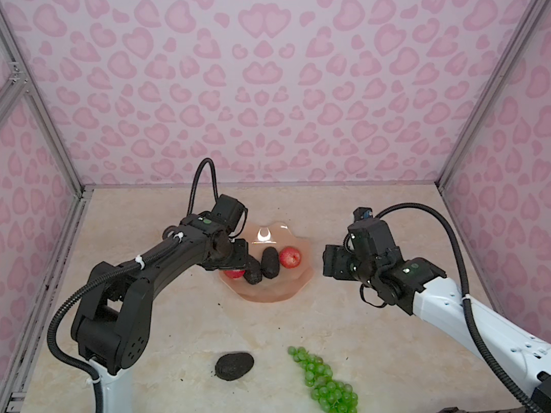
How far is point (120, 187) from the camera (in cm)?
125.3
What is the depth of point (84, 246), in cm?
109.3
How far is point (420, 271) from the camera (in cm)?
59.1
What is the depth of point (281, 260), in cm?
99.4
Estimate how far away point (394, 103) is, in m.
1.049
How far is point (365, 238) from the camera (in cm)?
64.7
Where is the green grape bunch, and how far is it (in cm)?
(338, 398), 78.6 cm
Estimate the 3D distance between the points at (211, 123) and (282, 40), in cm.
29.8
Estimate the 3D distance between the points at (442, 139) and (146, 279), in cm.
100.8
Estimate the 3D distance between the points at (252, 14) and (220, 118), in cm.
28.9
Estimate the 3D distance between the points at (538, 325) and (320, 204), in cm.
61.2
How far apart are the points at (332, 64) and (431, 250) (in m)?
0.577
